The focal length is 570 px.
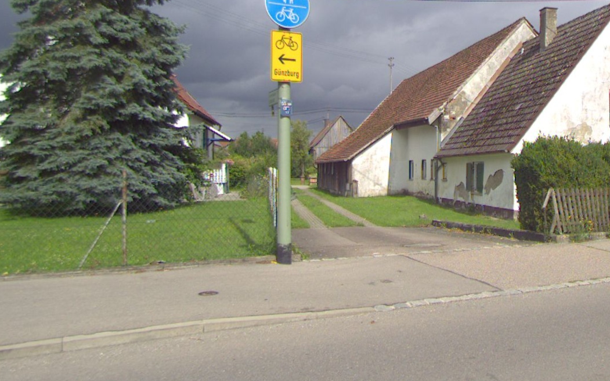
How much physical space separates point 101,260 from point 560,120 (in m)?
15.0

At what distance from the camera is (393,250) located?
8593mm

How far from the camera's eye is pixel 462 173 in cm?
2238

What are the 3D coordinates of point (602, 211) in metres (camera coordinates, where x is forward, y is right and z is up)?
(10.04, 5.58, -0.40)

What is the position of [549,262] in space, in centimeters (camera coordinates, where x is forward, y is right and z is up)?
(744, 334, -96)

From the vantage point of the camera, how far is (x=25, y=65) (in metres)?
17.7

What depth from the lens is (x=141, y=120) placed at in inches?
774

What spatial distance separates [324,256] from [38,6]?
14.9m

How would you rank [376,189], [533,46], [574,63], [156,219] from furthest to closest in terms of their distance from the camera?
[376,189], [533,46], [574,63], [156,219]

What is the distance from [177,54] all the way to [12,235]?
7.89 m

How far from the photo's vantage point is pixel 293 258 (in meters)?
7.89

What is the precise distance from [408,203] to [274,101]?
17.7 m

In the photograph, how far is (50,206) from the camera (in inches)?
843

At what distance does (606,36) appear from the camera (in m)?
18.4

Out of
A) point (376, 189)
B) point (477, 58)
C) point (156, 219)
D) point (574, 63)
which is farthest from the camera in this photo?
point (376, 189)

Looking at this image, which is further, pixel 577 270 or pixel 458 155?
pixel 458 155

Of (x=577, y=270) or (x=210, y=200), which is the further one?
(x=210, y=200)

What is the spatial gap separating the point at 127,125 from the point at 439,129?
1309 cm

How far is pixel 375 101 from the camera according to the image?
46.0 m

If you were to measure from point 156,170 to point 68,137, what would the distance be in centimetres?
287

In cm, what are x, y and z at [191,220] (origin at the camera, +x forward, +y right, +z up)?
(1557, -284, -73)

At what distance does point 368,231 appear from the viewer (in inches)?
515

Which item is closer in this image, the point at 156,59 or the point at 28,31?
the point at 28,31
